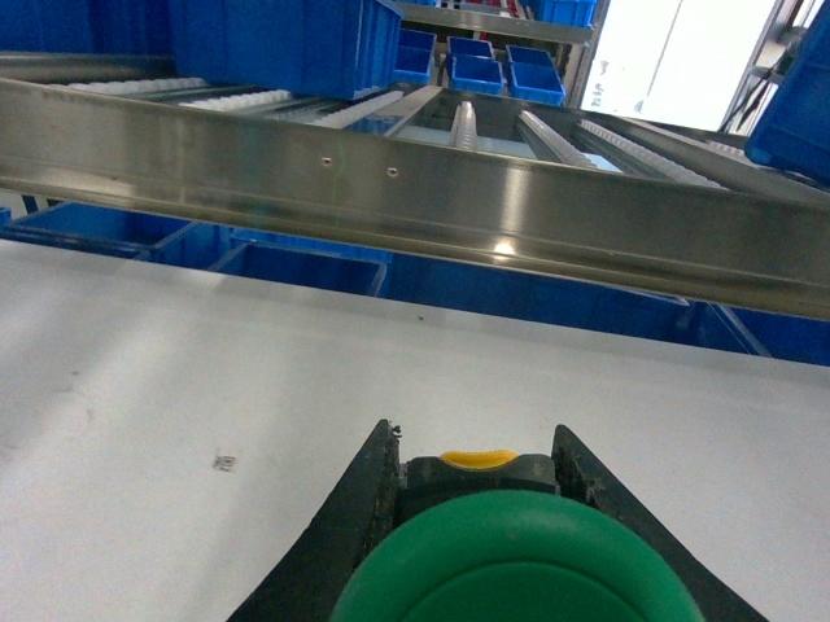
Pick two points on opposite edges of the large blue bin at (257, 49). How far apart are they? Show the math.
Real span ≈ 42.2 cm
Edges: (175, 49), (394, 49)
Span in the image = 394 − 175 = 219 px
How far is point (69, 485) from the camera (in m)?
0.338
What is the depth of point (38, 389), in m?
0.399
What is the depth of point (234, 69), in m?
0.873
